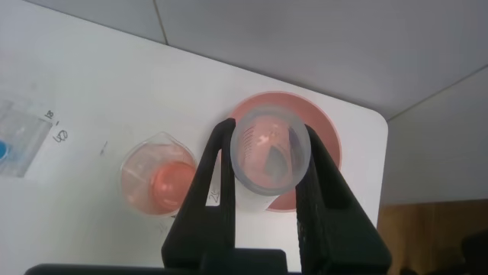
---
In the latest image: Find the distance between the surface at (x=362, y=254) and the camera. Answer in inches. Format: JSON {"result_in": 2.6}
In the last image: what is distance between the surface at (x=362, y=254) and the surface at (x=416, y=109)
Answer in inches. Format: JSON {"result_in": 15.5}
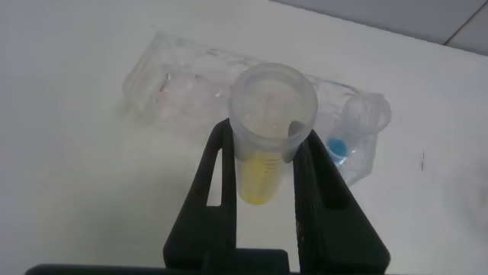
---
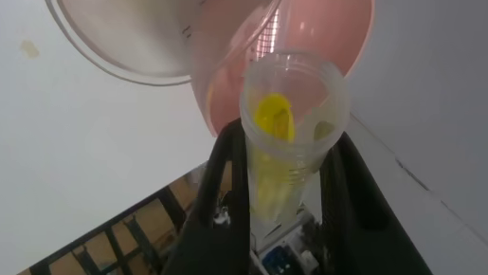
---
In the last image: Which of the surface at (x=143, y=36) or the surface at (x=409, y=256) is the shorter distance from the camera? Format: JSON {"result": "surface at (x=409, y=256)"}
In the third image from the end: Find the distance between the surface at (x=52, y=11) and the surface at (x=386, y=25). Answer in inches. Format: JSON {"result_in": 19.8}
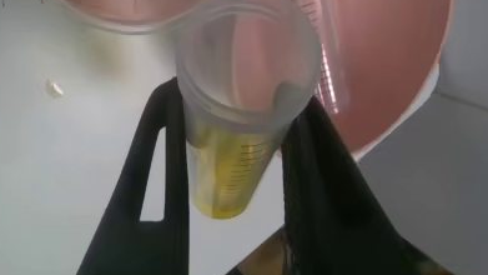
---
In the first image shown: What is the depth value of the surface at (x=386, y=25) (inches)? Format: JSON {"result_in": 10.3}
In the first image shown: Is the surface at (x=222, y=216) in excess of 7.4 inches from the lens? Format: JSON {"result": false}
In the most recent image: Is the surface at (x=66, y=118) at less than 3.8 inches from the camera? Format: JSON {"result": false}
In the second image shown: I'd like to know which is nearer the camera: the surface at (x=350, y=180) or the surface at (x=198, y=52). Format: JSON {"result": "surface at (x=350, y=180)"}
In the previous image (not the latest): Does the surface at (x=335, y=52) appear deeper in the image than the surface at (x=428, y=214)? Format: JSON {"result": false}
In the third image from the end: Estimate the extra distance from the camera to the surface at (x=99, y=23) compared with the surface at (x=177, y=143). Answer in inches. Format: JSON {"result_in": 3.2}
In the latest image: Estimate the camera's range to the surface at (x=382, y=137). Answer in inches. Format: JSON {"result_in": 10.2}
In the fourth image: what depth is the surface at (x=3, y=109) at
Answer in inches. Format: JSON {"result_in": 8.1}
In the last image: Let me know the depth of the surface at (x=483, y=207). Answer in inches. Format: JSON {"result_in": 19.4}
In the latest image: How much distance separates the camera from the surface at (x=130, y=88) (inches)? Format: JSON {"result_in": 9.4}
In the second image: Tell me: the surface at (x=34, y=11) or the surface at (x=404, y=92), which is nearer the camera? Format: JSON {"result": "surface at (x=404, y=92)"}
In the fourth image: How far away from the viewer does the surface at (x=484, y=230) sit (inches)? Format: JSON {"result_in": 20.3}
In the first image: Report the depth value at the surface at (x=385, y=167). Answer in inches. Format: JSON {"result_in": 24.5}
